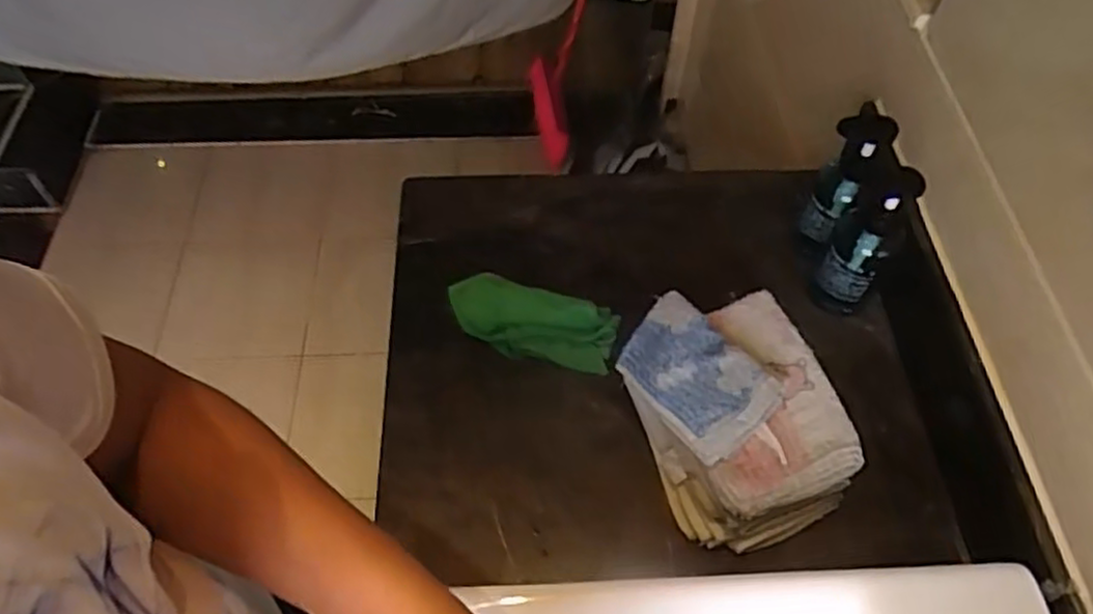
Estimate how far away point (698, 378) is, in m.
0.60
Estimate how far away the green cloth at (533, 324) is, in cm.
72.8
